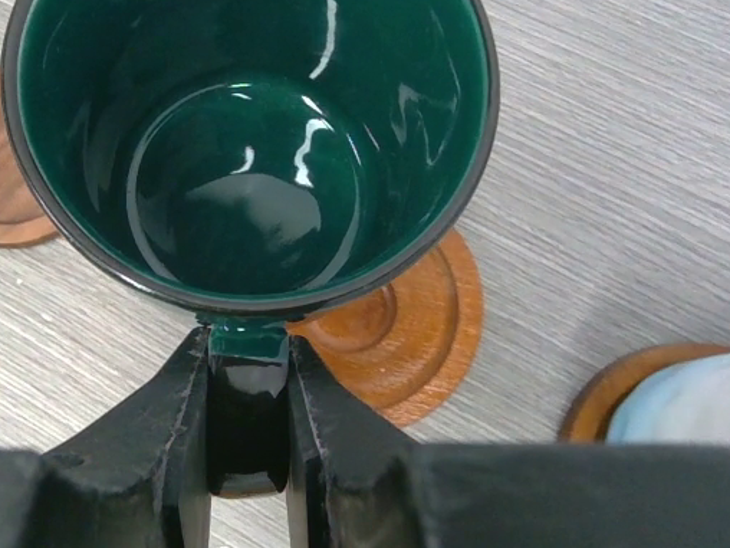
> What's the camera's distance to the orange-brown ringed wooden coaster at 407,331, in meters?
Maybe 0.264 meters.
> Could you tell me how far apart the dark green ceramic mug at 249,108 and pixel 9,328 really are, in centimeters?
My estimate is 17.5 centimeters.
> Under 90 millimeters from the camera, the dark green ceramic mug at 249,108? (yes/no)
No.
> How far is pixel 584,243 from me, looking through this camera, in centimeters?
Looks like 28.7 centimeters.
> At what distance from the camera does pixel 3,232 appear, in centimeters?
Around 25.6 centimeters.
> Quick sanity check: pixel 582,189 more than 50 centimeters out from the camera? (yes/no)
No.
